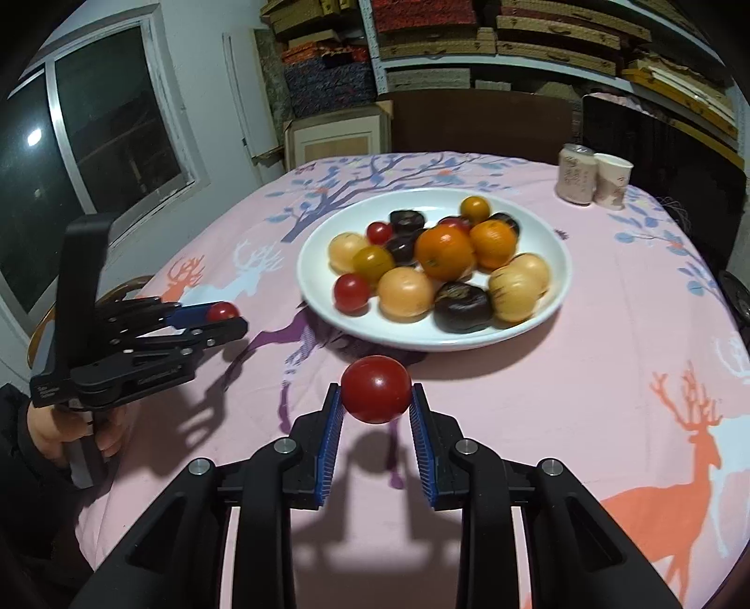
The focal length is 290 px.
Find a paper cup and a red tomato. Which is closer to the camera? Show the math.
Paper cup: at (605, 195), depth ≈ 32.5 cm
Red tomato: at (376, 385), depth ≈ 11.1 cm
Comparison: 11.1 < 32.5
Closer: red tomato
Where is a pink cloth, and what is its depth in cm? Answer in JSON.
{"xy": [568, 392], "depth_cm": 16.6}
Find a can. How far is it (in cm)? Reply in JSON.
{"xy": [576, 174], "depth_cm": 31.9}
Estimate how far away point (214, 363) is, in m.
0.239
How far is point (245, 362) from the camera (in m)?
0.234
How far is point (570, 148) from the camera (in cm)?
30.9
